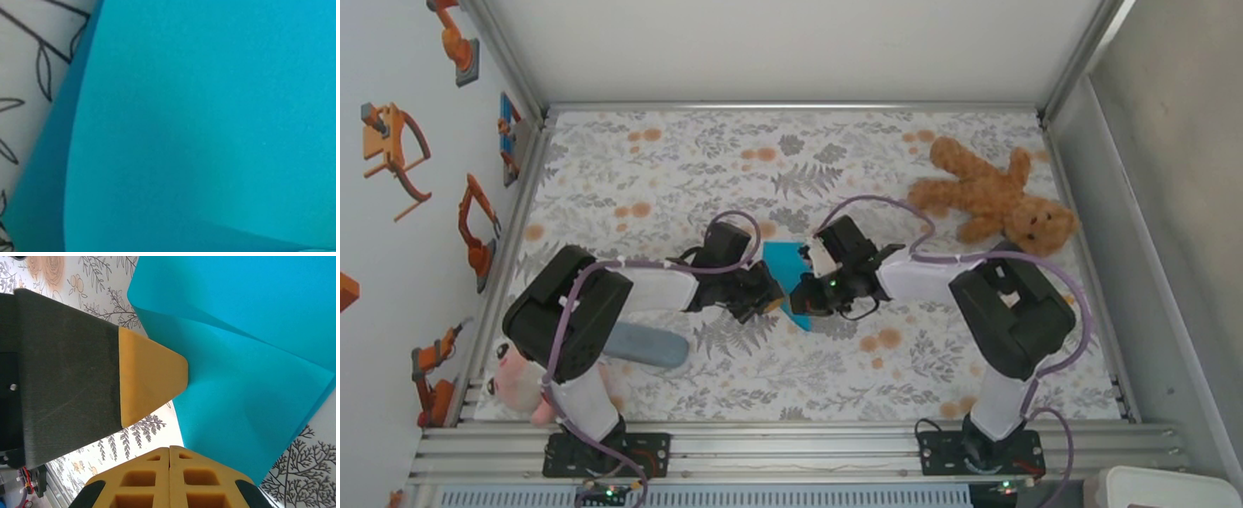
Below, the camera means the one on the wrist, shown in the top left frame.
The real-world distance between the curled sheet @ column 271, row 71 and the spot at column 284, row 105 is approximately eight millimetres.
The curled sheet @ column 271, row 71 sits seventy-seven millimetres from the camera.
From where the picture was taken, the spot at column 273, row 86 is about seventy-nine millimetres away.
